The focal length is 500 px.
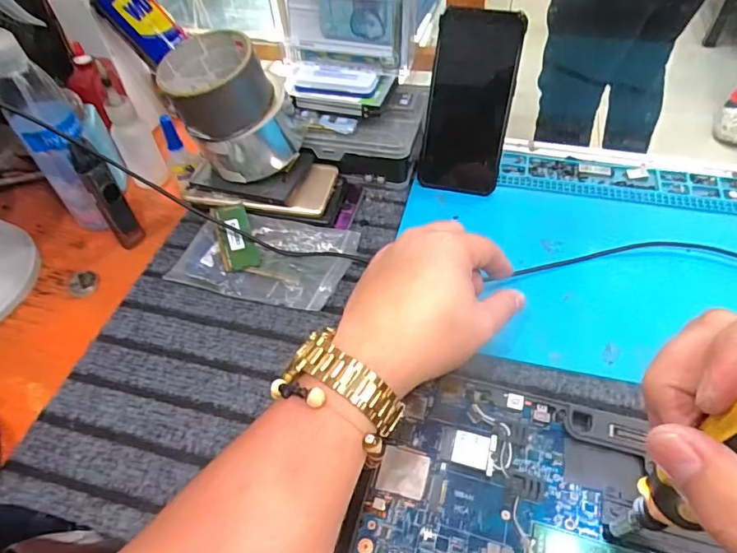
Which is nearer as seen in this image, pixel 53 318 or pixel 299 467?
pixel 299 467

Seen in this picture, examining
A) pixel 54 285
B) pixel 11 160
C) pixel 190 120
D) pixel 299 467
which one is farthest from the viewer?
pixel 11 160

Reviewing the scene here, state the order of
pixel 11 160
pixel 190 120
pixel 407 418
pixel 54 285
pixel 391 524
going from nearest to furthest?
pixel 391 524 < pixel 407 418 < pixel 190 120 < pixel 54 285 < pixel 11 160

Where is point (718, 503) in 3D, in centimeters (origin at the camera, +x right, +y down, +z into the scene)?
(10.6, 6.9, 15.0)

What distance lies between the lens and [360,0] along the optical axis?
43.3cm

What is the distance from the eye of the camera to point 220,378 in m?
0.38

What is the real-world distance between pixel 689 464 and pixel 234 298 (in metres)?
0.34

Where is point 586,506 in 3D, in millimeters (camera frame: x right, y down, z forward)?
(130, 138, 297)

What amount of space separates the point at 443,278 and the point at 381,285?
3.9cm

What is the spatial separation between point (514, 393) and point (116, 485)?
10.77 inches

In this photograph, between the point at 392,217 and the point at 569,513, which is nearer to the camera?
the point at 569,513

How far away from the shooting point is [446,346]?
291mm

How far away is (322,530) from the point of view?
0.25 metres

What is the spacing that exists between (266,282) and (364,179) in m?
0.15

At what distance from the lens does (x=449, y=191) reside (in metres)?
0.50

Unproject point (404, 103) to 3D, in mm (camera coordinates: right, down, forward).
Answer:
(36, -172, 493)

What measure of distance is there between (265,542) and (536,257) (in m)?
0.32

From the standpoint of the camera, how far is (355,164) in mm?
495

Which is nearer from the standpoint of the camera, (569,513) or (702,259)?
(569,513)

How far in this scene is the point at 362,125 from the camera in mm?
486

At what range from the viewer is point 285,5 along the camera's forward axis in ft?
1.53

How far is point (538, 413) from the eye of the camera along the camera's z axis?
0.33 m

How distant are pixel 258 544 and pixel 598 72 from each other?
119.8 centimetres
